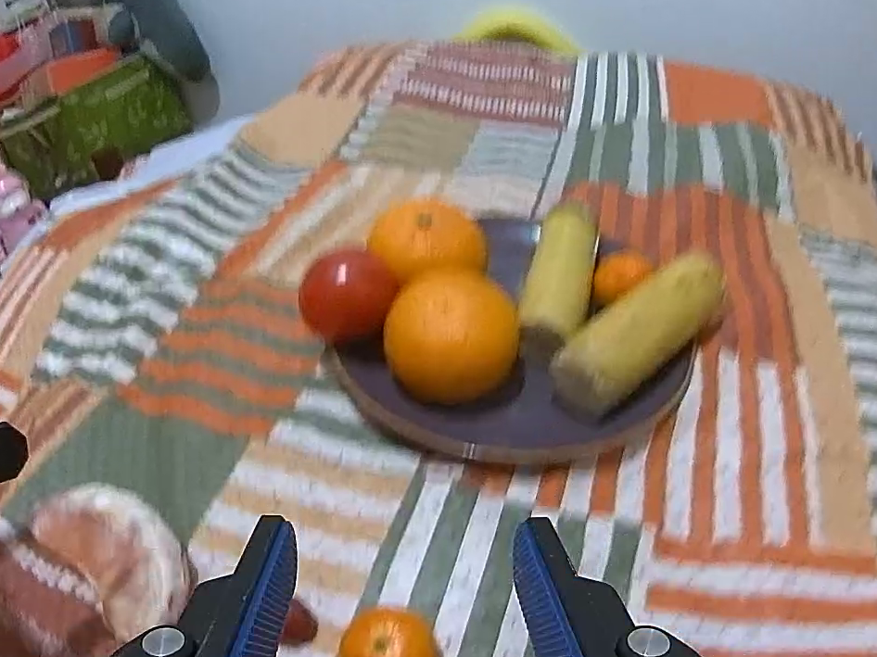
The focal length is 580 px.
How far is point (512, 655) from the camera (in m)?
0.193
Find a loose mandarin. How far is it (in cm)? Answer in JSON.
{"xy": [389, 654], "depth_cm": 17.4}
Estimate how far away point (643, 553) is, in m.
0.217
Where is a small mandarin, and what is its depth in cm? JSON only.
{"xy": [620, 273], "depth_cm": 28.7}
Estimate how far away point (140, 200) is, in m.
0.458
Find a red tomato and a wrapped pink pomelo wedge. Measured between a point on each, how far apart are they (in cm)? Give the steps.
Red tomato: at (347, 296), depth ≈ 27.0 cm
Wrapped pink pomelo wedge: at (98, 569), depth ≈ 21.6 cm
Difference in the image plane ≈ 16.2 cm
Depth difference = 27.0 − 21.6 = 5.4 cm
Total distance = √(difference in the image plane² + depth difference²) = √(16.2² + 5.4²) = 17.1 cm
